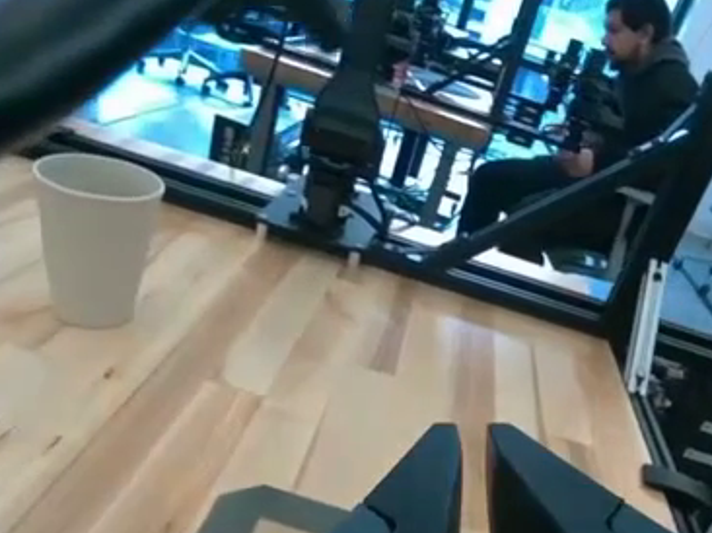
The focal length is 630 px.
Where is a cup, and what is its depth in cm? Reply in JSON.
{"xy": [88, 213], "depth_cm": 42.5}
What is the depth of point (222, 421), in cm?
43.6
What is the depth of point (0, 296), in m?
0.483
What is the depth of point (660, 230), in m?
0.699
